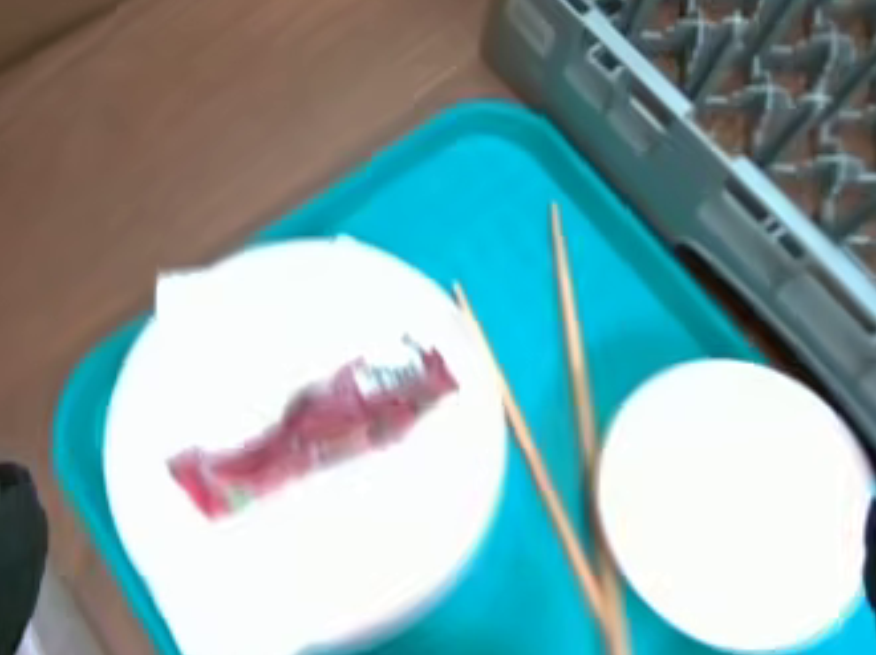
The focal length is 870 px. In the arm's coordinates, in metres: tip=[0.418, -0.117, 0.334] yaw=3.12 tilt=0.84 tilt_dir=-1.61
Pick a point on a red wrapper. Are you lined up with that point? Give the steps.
Red wrapper: pixel (354, 412)
Where the gripper would land if lowered straight down: (442, 540)
Offset right in the picture ≈ -0.042 m
Offset up in the picture ≈ 0.055 m
Picture right, in the arm's axes = (cos(yaw), sin(yaw)) = (cos(3.12), sin(3.12)) = (-1.000, 0.022)
Picture up, in the arm's axes = (-sin(yaw), cos(yaw)) = (-0.022, -1.000)
Move = offset right × picture right + offset up × picture up = -0.042 × (-1.000, 0.022) + 0.055 × (-0.022, -1.000) = (0.041, -0.056) m
Target = tip + move = (0.418, -0.117) + (0.041, -0.056) = (0.459, -0.173) m
Length of the move = √(0.041² + (-0.056)²) = 0.069 m
Lined up (within 0.02 m)? 0.069 ≥ 0.02, so no
